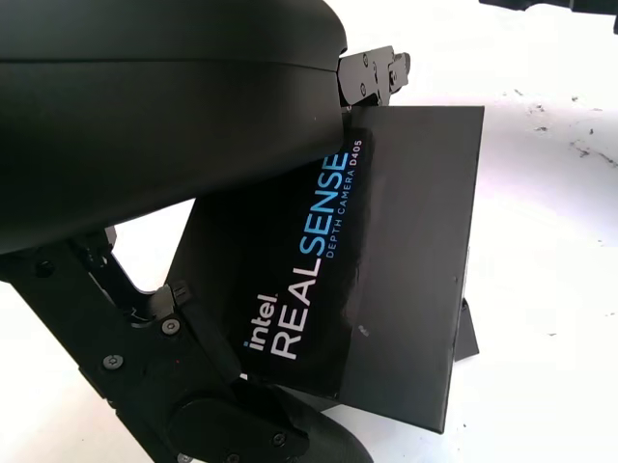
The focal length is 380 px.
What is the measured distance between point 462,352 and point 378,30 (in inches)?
8.18

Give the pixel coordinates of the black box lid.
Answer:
(385,251)

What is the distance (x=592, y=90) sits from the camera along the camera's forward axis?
182mm

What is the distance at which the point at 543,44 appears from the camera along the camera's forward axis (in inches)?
7.98

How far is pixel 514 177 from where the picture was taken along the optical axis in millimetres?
174

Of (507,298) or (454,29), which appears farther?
(454,29)

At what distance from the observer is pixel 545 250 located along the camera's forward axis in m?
0.155

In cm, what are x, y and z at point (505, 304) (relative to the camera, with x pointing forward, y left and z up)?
(15.1, -7.9, -3.1)

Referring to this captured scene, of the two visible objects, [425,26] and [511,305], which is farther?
[425,26]

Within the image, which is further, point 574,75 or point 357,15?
point 357,15

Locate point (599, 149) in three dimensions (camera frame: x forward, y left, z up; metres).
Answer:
(0.167, -0.130, 0.035)

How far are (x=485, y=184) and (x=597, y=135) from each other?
53 millimetres

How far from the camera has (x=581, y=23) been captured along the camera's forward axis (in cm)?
20.0

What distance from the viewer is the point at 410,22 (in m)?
0.243

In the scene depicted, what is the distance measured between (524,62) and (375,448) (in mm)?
204

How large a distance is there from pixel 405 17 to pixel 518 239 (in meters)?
0.169

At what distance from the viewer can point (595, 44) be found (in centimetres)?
19.2

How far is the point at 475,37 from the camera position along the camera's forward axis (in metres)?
0.220
